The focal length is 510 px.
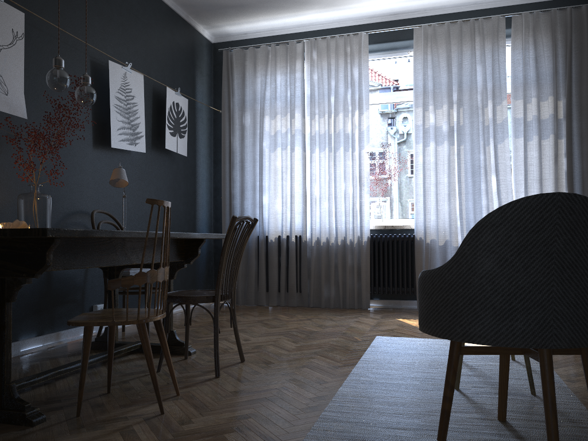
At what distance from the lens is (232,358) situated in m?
2.96

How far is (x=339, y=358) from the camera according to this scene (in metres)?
2.95

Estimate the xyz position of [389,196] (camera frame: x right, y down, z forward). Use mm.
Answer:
(1011, -340, 5416)

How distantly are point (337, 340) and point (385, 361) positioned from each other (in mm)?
678

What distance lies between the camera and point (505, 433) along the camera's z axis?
5.80ft

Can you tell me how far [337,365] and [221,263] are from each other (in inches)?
33.2

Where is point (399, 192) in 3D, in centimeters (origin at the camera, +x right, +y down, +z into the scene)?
(112, -38, 539)

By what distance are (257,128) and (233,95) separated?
477mm

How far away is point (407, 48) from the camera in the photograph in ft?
17.7

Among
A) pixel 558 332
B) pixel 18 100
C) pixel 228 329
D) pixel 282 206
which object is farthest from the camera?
pixel 282 206

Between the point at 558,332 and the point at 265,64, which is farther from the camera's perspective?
the point at 265,64

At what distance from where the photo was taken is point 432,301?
1697 millimetres

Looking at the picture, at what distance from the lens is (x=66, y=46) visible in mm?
3551

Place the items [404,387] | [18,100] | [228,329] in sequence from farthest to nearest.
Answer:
1. [228,329]
2. [18,100]
3. [404,387]

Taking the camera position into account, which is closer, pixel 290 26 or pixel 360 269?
pixel 360 269

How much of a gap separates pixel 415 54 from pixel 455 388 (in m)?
3.66

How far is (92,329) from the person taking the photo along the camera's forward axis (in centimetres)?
201

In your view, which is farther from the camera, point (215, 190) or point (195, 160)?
point (215, 190)

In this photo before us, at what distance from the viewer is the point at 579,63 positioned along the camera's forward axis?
15.0 feet

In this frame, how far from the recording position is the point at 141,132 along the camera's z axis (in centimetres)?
425

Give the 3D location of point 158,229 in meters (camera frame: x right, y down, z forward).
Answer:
(-1.24, 0.01, 4.66)

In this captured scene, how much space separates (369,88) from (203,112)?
1824 mm

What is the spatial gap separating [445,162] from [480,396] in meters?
3.09
